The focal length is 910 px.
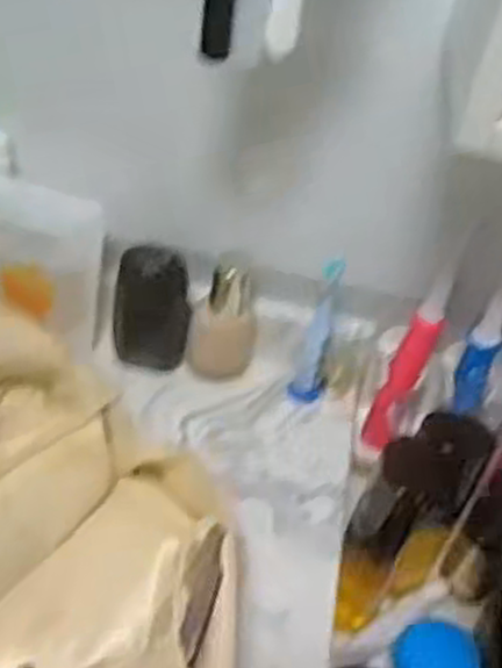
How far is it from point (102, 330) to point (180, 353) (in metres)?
0.06

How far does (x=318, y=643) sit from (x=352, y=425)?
0.19 m

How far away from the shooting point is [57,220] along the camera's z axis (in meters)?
0.59

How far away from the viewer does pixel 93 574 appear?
1.828 feet

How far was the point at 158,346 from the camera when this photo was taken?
25.73 inches

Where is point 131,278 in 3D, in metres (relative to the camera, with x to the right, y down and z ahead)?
(-0.081, -0.037, 0.605)

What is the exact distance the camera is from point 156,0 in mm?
523

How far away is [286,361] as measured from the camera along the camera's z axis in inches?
26.84

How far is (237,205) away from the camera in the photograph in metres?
0.60

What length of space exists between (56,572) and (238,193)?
0.26 metres

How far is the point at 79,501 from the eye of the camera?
0.56 meters

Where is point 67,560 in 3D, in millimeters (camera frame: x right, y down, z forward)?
(-112, 138, 552)

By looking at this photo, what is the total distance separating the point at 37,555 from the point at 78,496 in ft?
0.14

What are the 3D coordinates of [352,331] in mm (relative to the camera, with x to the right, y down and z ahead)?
(69, -2, 647)

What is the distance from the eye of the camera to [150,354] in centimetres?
66.0

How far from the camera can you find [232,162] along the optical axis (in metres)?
0.58
